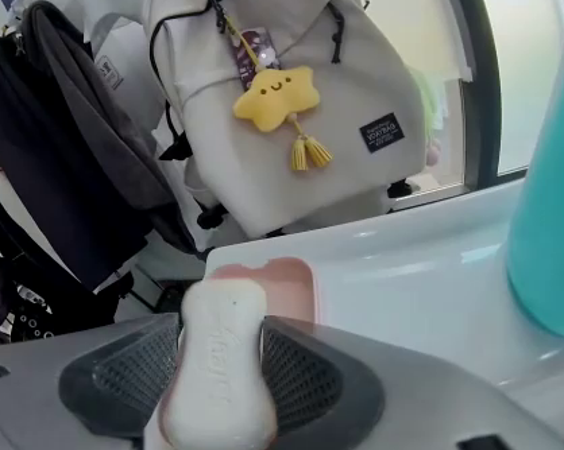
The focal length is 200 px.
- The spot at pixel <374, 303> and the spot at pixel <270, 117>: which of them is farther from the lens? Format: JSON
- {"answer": "spot at pixel <270, 117>"}
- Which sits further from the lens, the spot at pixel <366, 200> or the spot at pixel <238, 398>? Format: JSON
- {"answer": "spot at pixel <366, 200>"}
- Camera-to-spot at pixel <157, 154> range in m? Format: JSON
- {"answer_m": 0.36}
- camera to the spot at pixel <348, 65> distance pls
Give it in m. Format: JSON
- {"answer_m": 0.19}
